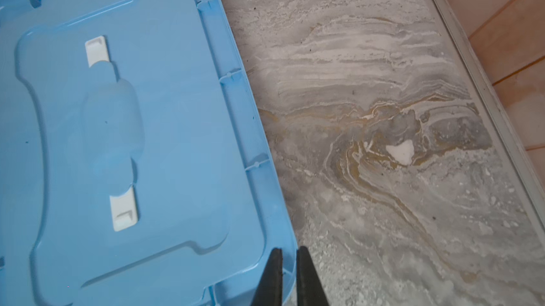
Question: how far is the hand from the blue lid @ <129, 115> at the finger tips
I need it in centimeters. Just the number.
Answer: 17.6

